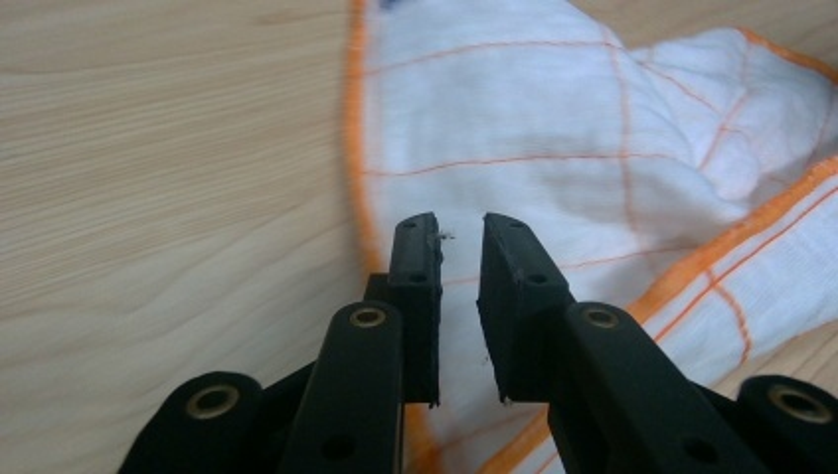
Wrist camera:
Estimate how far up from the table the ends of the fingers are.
2.7 centimetres
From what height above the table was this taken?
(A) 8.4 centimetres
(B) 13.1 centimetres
(B) 13.1 centimetres
